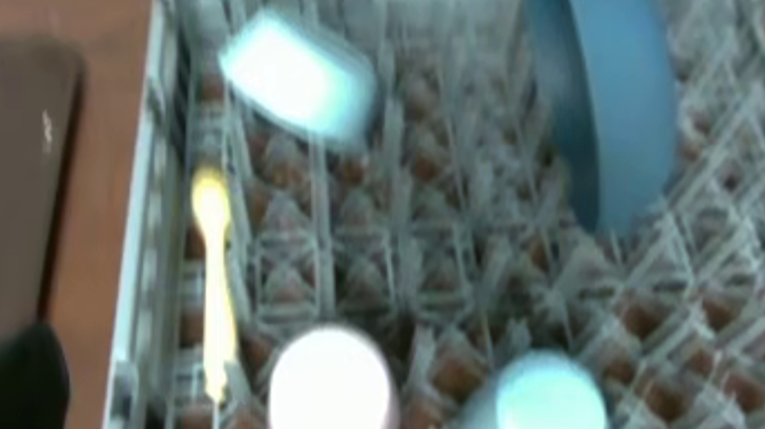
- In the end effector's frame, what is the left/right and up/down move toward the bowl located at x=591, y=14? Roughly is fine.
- 3 in to the right; 1 in down
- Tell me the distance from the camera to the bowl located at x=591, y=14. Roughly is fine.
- approximately 13 in
